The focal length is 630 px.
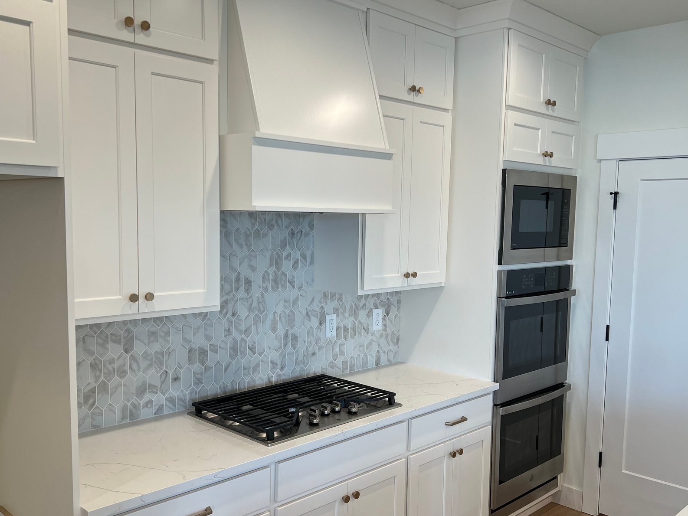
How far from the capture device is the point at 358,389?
2.81 metres

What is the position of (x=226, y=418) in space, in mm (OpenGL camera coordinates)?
(-446, -609, -2352)

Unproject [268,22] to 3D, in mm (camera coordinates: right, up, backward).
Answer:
(-273, 851, -2315)

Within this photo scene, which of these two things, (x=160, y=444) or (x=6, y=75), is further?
(x=160, y=444)

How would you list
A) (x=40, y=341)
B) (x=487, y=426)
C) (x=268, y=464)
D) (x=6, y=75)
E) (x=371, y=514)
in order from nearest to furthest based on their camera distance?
(x=6, y=75) → (x=40, y=341) → (x=268, y=464) → (x=371, y=514) → (x=487, y=426)

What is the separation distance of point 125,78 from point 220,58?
0.39m

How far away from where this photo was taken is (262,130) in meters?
2.15

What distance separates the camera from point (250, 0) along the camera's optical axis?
2.27 metres

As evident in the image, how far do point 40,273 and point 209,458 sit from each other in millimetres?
793

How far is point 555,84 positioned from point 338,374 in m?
1.90

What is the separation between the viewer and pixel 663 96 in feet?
11.0

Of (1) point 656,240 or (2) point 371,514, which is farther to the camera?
(1) point 656,240

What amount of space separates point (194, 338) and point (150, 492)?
33.2 inches

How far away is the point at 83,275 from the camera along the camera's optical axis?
192 centimetres

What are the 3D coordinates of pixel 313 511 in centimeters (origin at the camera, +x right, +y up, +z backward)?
(-11, -93, -227)

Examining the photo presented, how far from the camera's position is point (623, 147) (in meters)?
3.44

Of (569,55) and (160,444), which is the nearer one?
(160,444)

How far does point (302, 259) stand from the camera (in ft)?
9.65

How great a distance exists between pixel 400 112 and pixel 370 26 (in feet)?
1.28

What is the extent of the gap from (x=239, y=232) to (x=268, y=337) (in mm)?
501

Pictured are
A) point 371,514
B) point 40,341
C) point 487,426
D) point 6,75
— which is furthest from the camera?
point 487,426

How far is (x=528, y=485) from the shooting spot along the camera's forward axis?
11.1ft

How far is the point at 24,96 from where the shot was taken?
1.47 m
